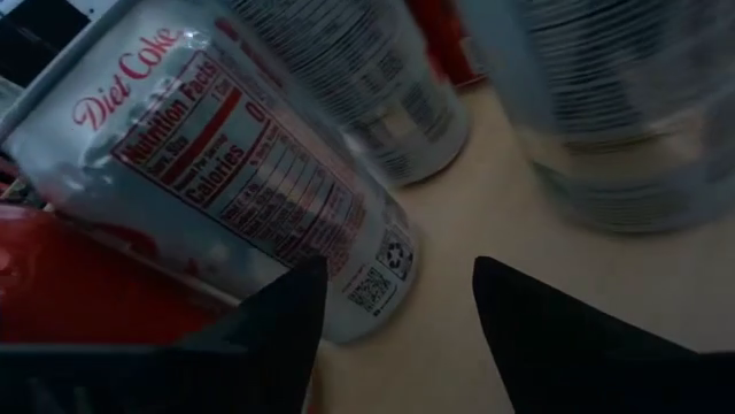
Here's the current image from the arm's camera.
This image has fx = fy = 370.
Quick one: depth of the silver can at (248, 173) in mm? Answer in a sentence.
It's roughly 89 mm from the lens.
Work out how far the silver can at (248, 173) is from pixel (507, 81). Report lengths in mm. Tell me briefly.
Looks like 63 mm.
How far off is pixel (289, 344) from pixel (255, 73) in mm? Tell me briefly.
~64 mm
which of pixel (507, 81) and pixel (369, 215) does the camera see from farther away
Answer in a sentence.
Pixel (369, 215) is farther.
